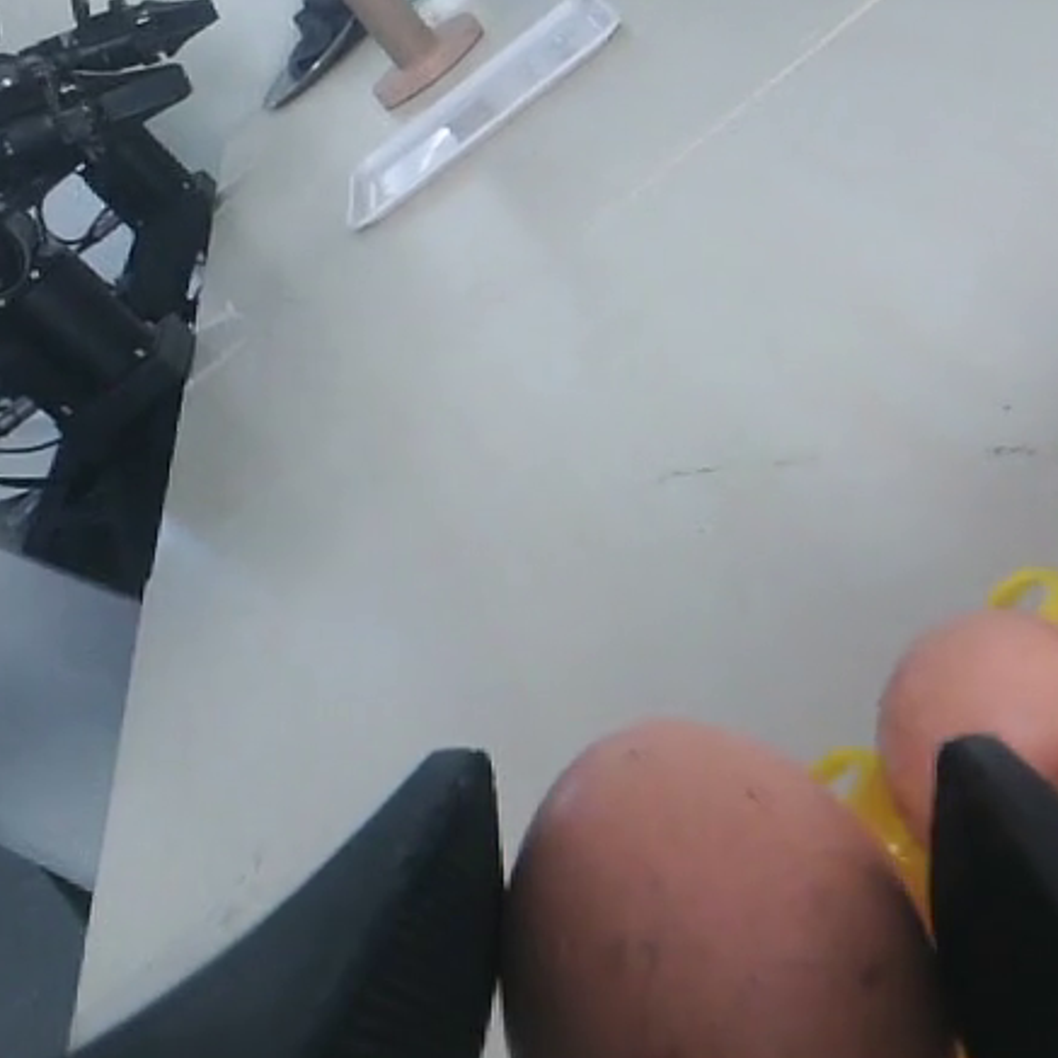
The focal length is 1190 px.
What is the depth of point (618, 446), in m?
0.452
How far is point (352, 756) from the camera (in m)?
0.408
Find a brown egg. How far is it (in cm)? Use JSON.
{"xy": [720, 957], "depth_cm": 9.8}
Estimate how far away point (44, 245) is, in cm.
89.0
